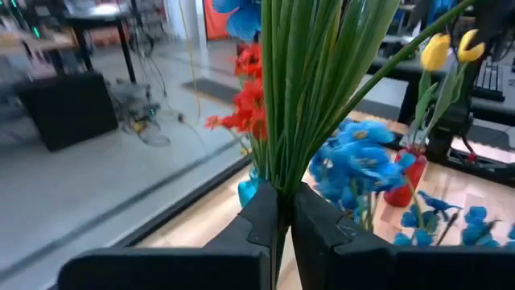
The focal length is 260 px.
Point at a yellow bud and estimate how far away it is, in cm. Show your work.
Location: (433, 59)
Opposite edges: (424, 50), (446, 54)
Apparent size = sqrt((446 - 424)^2 + (54 - 50)^2) = 22 px
Physical size: about 3.0 cm
Distance from the camera = focal length * physical size / apparent size = 260 * 3.0 / 22 = 35.5 cm
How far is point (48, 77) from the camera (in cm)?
215.3
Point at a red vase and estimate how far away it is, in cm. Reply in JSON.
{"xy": [397, 196], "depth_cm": 52.5}
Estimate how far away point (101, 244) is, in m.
1.450
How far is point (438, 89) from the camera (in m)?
0.421
